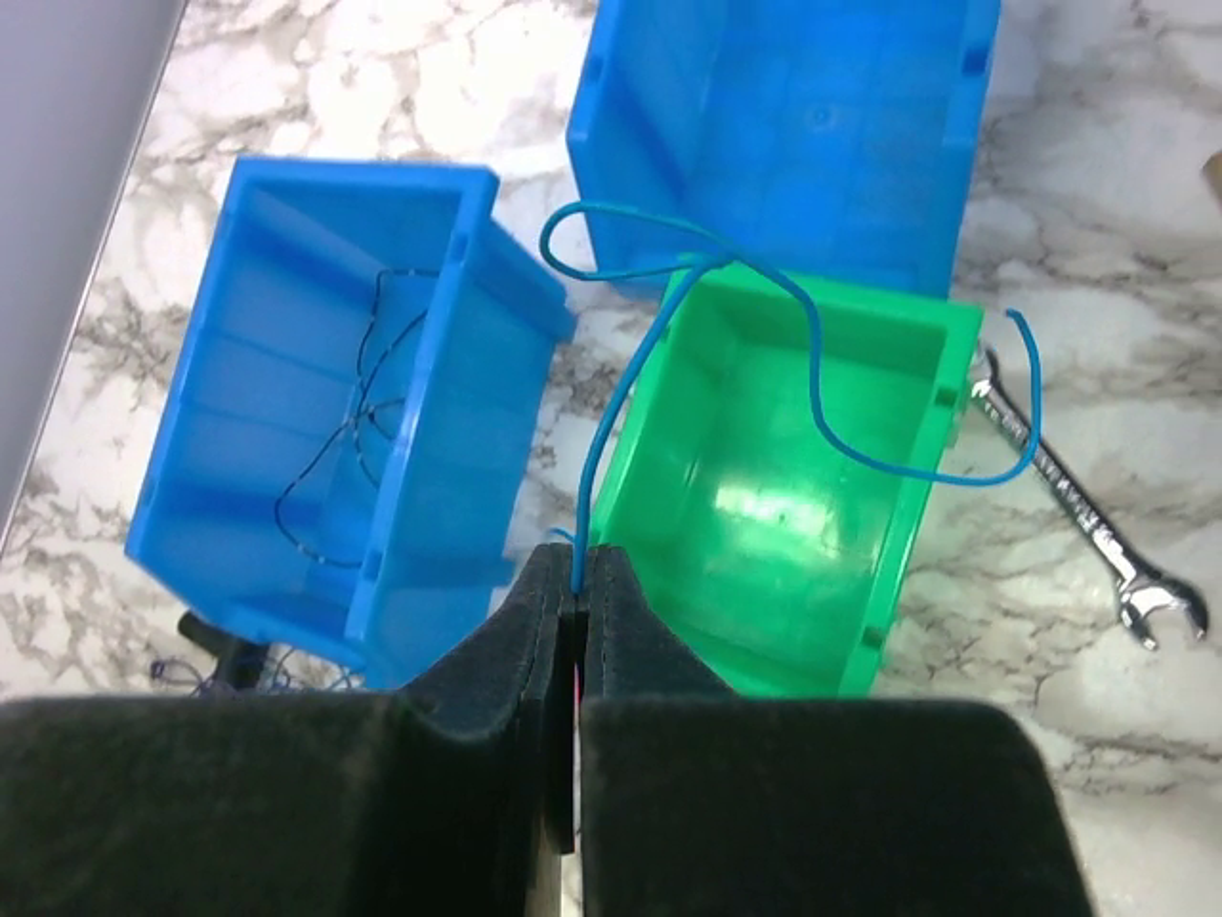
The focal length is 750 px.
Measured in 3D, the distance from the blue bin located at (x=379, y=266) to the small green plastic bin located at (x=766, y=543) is 281 mm.
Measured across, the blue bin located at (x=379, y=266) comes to 176 mm.
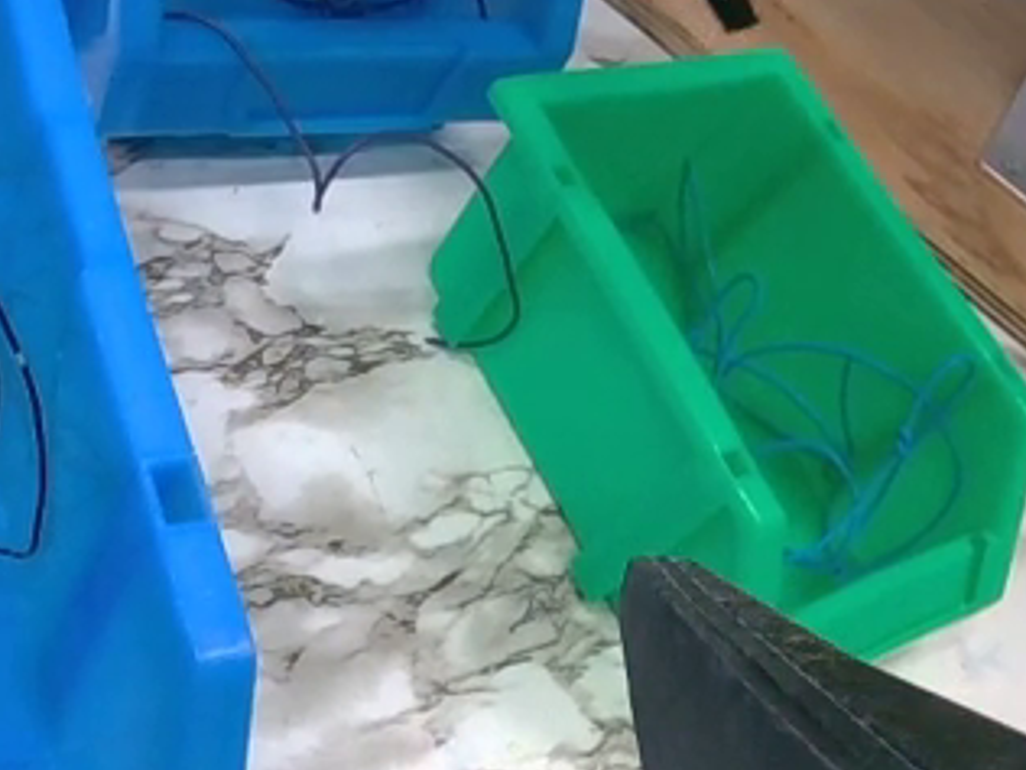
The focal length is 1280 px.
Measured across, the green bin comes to 132 mm.
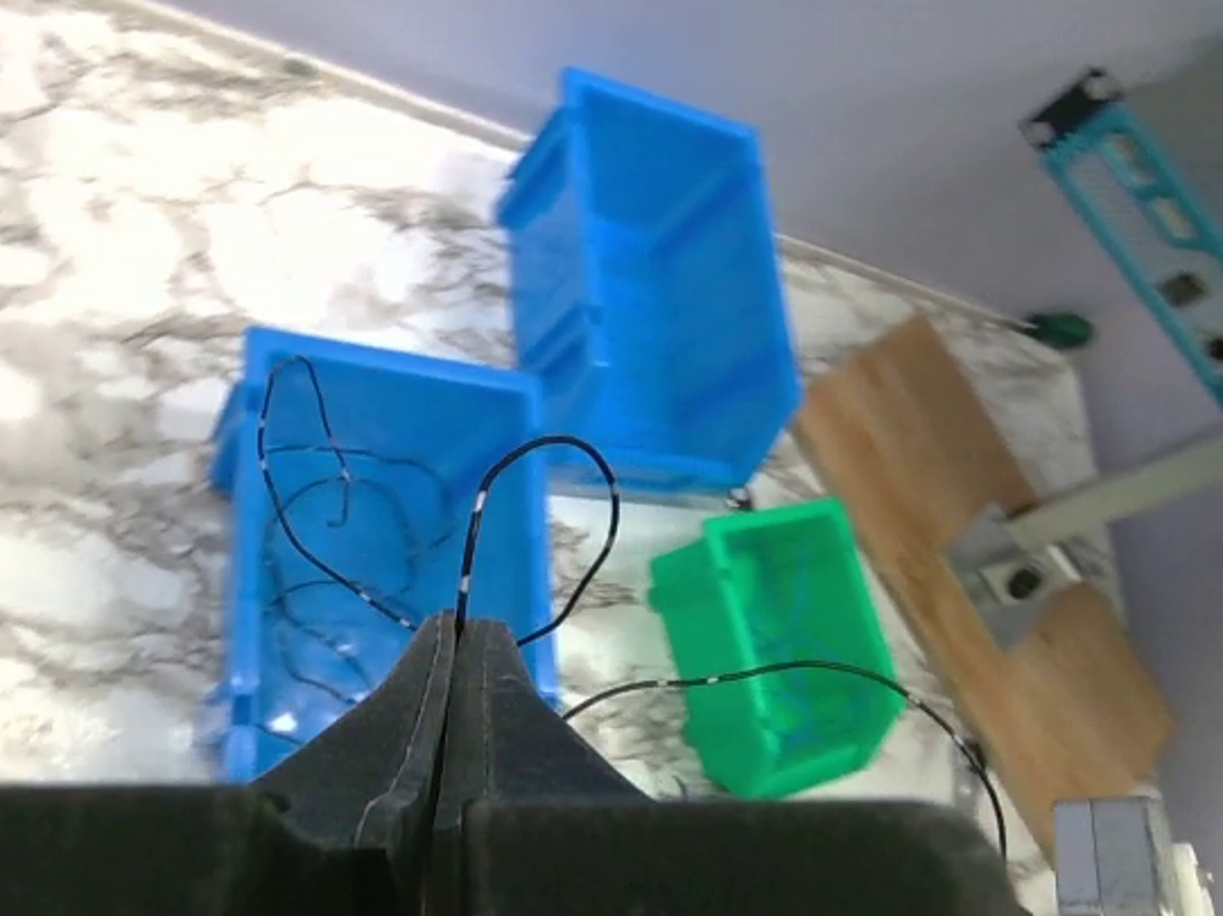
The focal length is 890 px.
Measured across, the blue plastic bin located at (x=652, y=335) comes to 172 mm.
